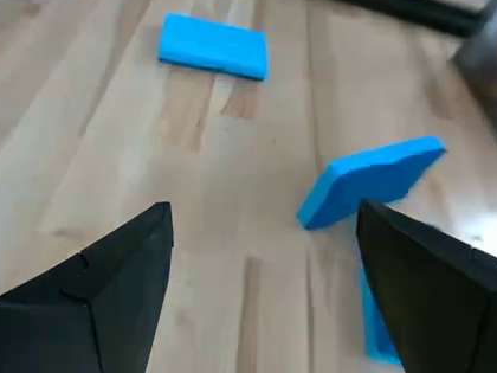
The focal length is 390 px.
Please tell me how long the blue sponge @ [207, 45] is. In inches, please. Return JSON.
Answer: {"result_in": 4}
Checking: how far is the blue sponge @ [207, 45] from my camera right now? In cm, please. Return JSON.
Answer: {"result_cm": 37}
